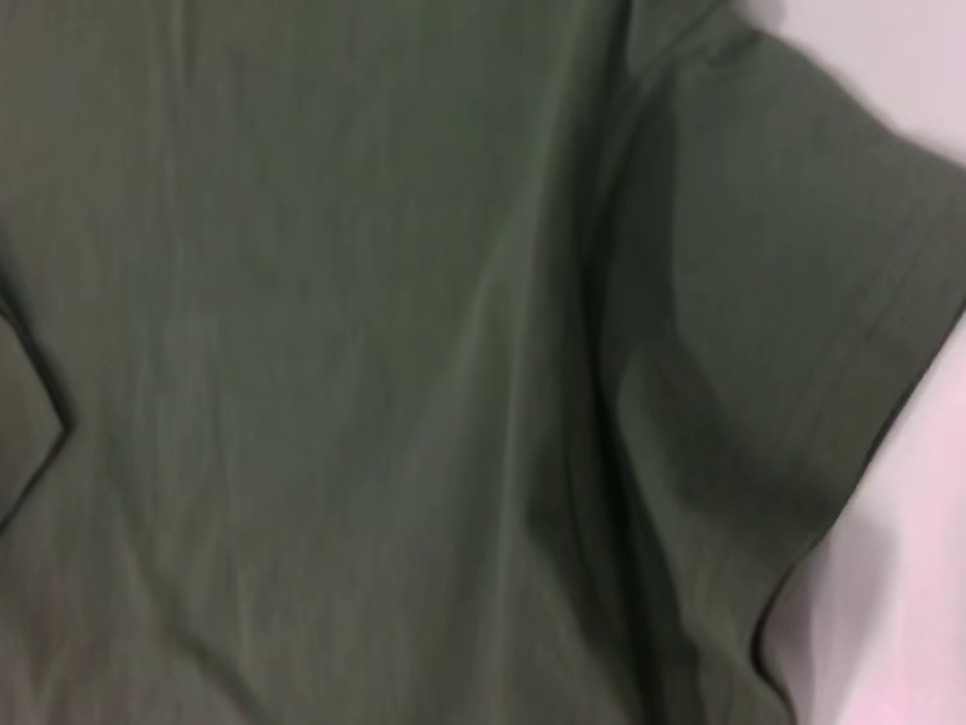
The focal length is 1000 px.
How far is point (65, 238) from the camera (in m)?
0.448
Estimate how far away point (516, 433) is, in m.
0.275
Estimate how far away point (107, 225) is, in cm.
42.9
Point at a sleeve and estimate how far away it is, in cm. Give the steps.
Position in the image: (775, 246)
Opposite edges: (590, 311), (881, 433)
Span in the image = sqrt((881 - 590)^2 + (433 - 311)^2) = 316 px
Actual span: about 7.9 cm
Distance from the camera = focal length * actual span / span in the image = 1000 * 7.9 / 316 = 25.0 cm
